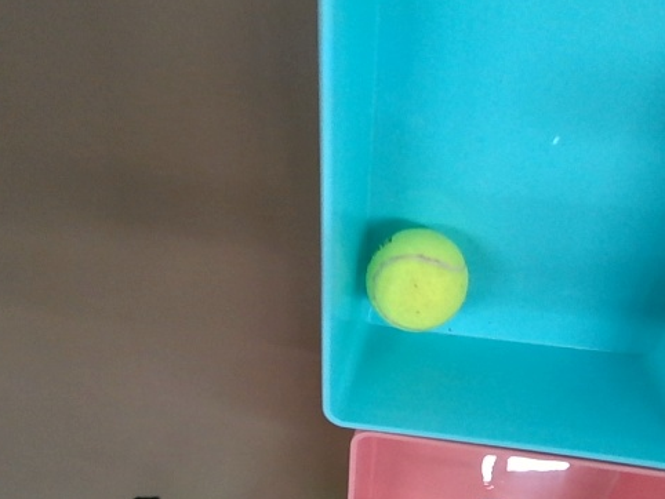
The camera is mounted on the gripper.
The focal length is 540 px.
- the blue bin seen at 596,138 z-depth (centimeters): 29.8
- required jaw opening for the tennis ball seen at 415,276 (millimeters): 61
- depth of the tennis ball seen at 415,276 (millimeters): 308
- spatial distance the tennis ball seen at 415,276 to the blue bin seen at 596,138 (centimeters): 12.7
